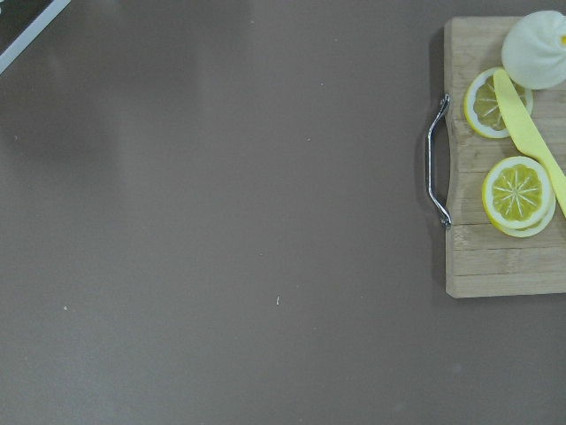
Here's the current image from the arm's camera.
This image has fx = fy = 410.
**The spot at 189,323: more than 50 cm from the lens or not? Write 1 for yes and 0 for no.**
0

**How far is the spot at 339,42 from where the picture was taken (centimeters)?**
35.5

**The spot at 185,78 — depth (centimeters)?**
35.3

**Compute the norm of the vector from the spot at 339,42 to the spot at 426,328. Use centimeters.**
26.8

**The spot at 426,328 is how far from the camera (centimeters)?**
37.9

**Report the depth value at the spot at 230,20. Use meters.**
0.350

